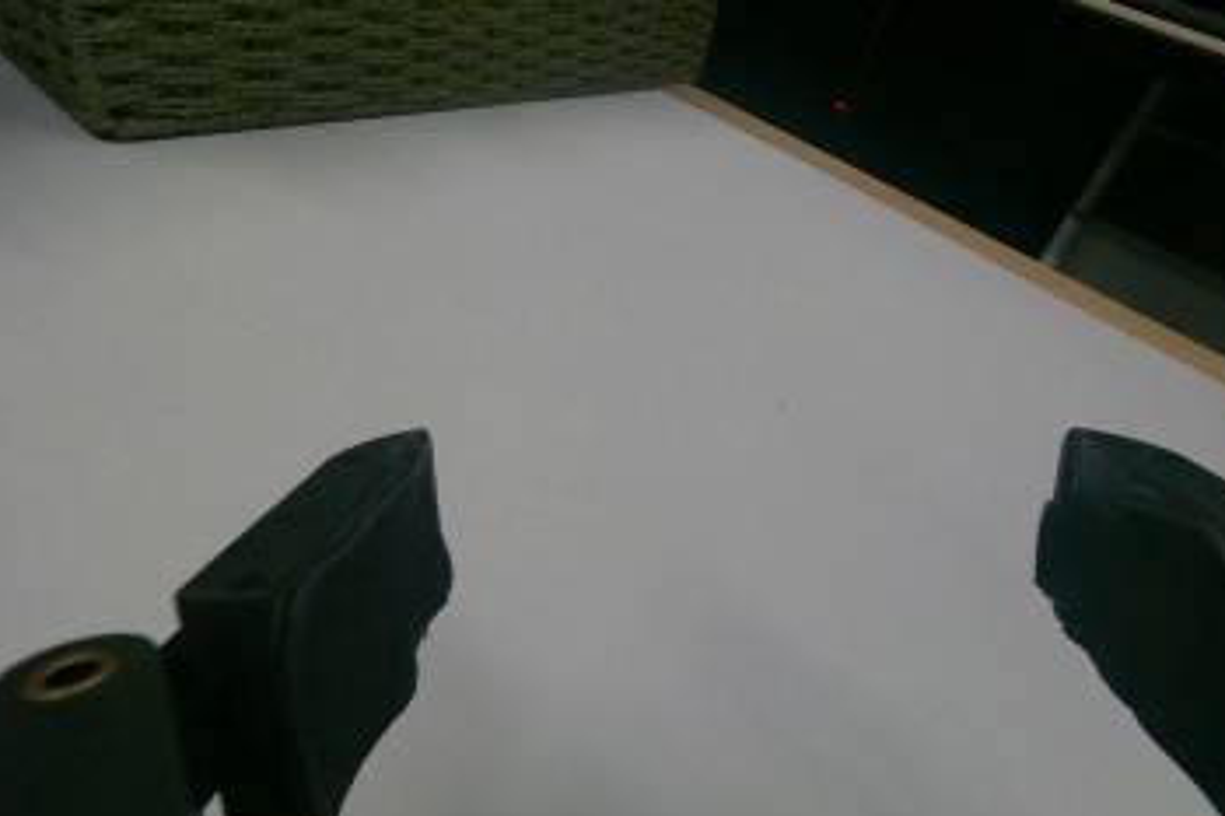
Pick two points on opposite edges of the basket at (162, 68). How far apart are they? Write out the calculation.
True span ≈ 37.0 cm
Opposite edges: (26, 70), (698, 70)
Span in the image = 698 - 26 = 672 px
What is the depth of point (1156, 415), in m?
0.333
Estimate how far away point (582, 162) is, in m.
0.391
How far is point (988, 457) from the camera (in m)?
0.277
